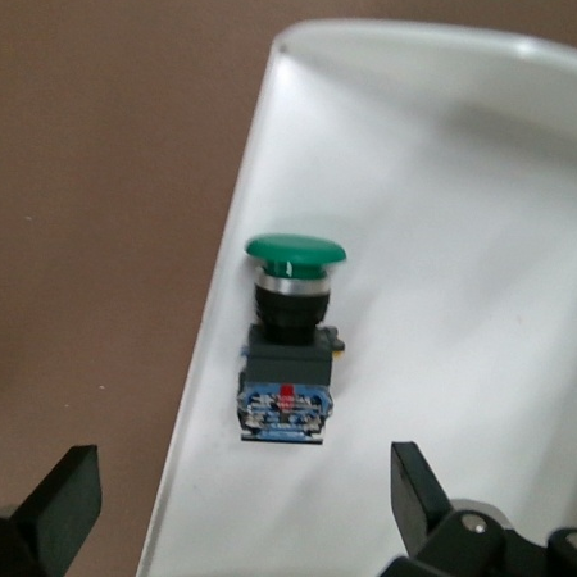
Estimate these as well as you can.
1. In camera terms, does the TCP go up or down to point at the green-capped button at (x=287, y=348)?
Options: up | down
up
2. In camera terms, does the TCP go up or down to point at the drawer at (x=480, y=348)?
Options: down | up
up
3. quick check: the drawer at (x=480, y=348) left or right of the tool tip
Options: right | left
right
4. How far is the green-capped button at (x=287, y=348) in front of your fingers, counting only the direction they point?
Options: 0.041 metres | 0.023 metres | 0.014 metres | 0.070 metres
0.041 metres
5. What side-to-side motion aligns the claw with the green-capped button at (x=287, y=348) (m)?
Right: 0.015 metres.
